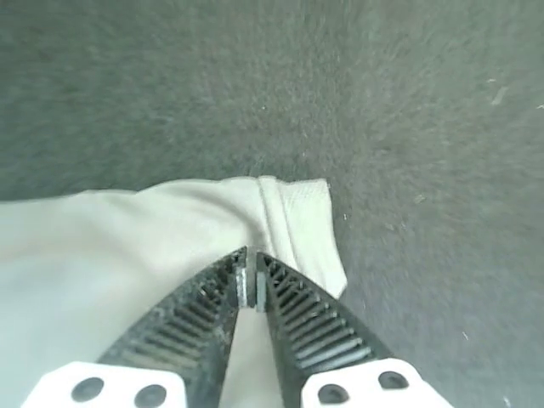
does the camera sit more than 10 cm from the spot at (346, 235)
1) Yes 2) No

1

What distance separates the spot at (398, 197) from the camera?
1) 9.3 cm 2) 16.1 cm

2

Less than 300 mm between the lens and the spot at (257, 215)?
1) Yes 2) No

1

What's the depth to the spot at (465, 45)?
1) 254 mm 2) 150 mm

2

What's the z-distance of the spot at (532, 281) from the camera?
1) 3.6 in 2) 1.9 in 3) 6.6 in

3

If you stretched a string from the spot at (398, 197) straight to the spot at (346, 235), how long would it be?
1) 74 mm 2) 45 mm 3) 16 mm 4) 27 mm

4

